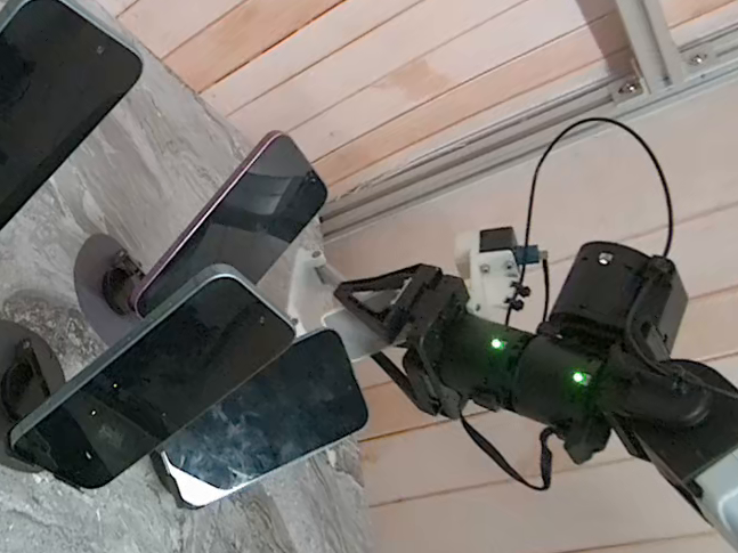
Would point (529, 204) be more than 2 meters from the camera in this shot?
no
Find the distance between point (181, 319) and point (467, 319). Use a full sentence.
Taking depth into account, point (181, 319) and point (467, 319) are 0.334 meters apart.
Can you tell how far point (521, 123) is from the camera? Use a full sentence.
Seen from the camera, point (521, 123) lies at a depth of 0.959 meters.
